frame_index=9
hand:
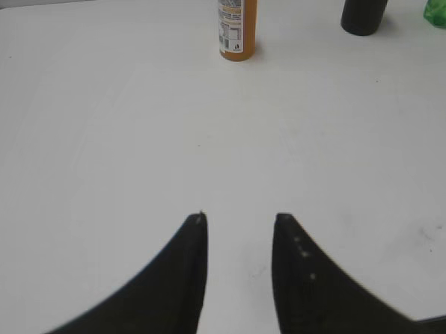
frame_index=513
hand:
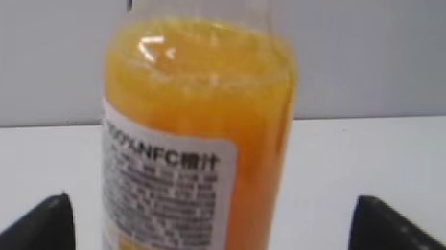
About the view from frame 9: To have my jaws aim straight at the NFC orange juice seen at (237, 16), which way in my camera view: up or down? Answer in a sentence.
Shift up.
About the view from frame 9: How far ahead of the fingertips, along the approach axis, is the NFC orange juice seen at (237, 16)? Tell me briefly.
39.9 cm more.
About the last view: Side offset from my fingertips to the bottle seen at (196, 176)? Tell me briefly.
0.3 cm to the left, roughly.
